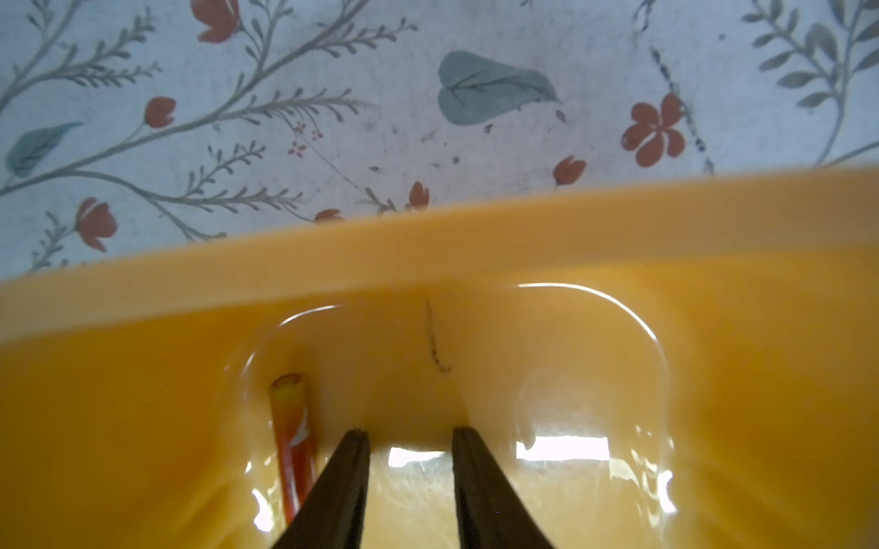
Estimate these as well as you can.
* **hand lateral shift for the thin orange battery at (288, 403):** 1.6 inches left.
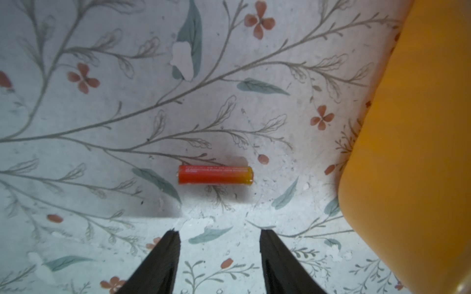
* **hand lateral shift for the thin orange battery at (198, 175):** 0.6 inches left.
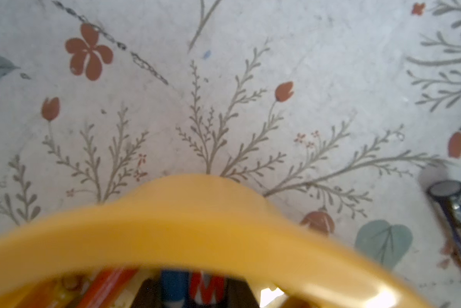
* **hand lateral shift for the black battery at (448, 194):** 3.3 inches right.
